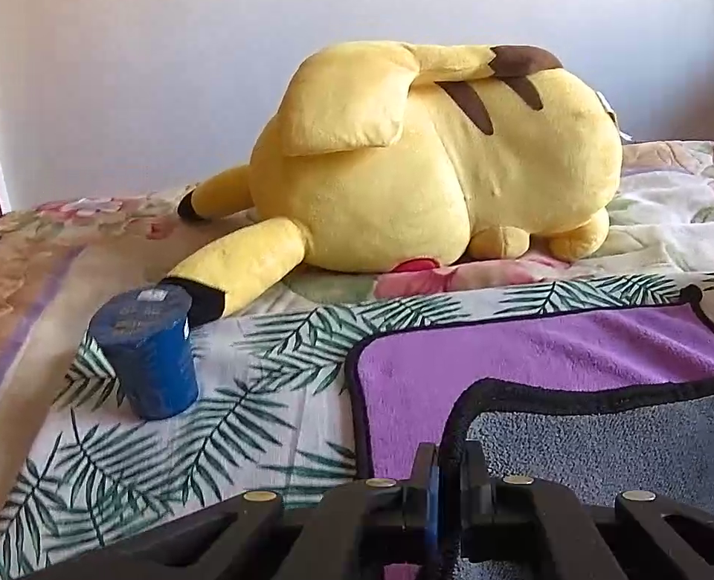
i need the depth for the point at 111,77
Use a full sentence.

From the viewpoint of this photo, the point at 111,77 is 55.0 in away.

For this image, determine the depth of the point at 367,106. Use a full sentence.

Relative to the camera, the point at 367,106 sits at a depth of 18.1 in.

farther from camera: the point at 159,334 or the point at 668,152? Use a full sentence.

When the point at 159,334 and the point at 668,152 are compared by camera distance, the farther is the point at 668,152.

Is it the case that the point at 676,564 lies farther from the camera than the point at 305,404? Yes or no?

no

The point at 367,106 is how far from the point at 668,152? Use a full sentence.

The estimated distance from the point at 367,106 to the point at 668,152 is 23.6 in.

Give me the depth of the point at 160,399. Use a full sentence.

The z-distance from the camera to the point at 160,399 is 12.9 in.

